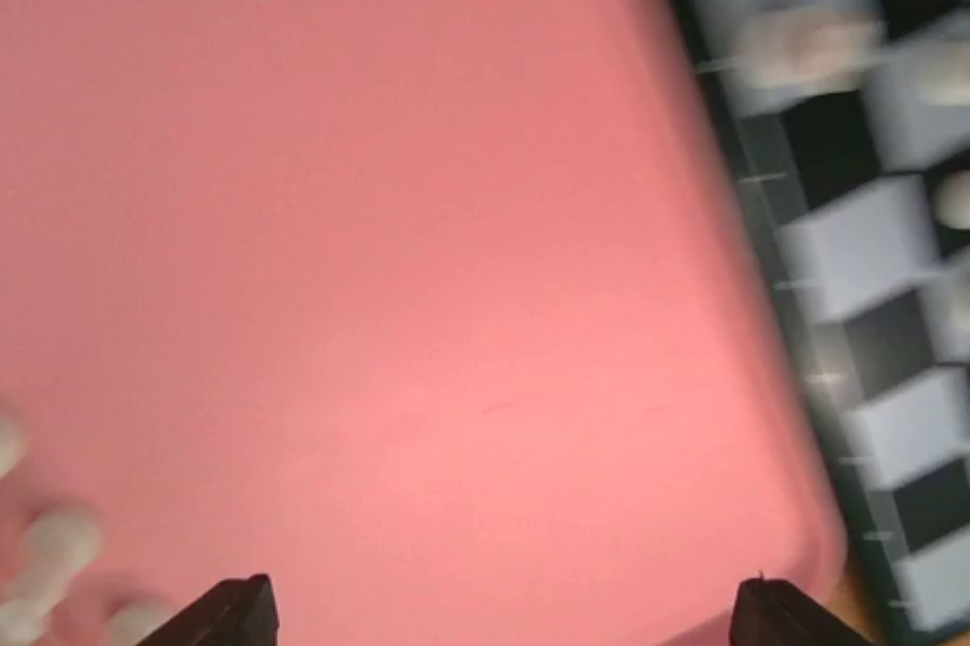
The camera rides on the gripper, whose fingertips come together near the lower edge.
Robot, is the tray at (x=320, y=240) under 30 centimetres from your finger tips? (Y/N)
Y
